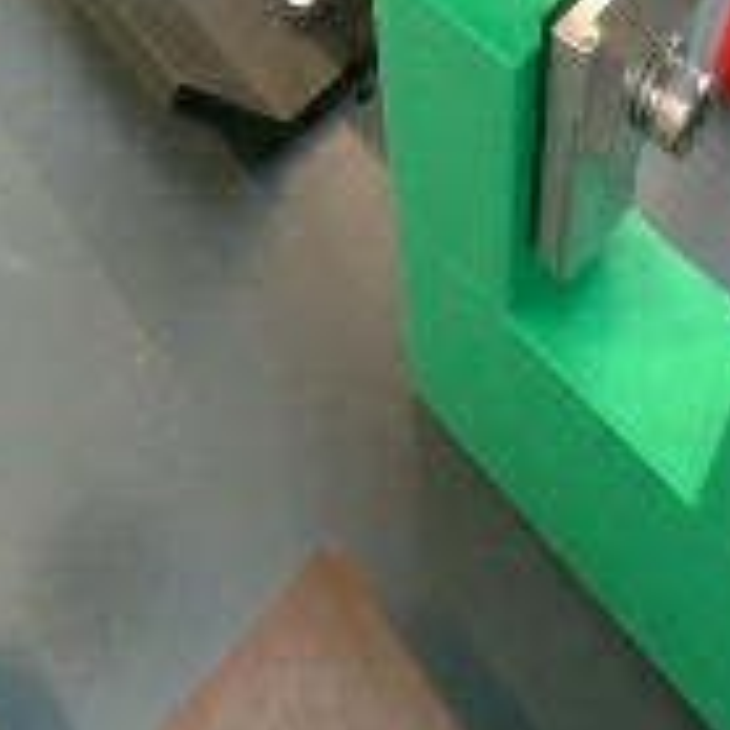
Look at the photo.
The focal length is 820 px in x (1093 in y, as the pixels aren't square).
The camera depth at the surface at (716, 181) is 22 cm.
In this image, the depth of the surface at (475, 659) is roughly 18 cm.
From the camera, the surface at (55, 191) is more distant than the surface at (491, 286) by 9 cm.
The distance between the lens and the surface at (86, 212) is 23 cm.
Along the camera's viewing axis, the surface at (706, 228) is 22 cm out.
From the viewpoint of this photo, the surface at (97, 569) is 20 cm away.
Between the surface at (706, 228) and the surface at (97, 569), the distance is 17 cm.
